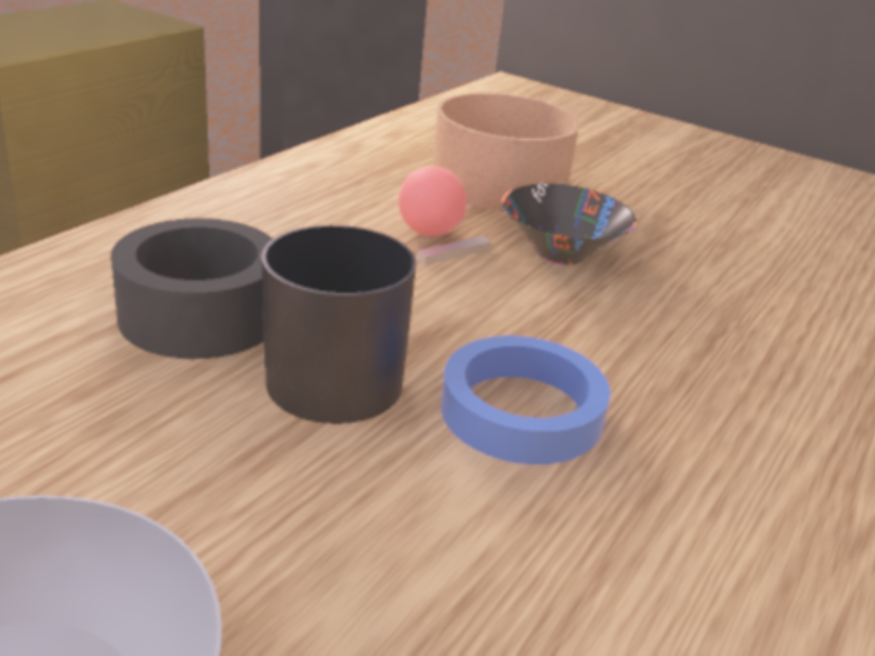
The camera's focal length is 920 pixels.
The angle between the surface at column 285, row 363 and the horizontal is 88 deg.
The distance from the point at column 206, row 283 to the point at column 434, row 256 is 0.21m.
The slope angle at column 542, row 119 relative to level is 89 deg.
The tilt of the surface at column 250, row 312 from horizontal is 90 deg.
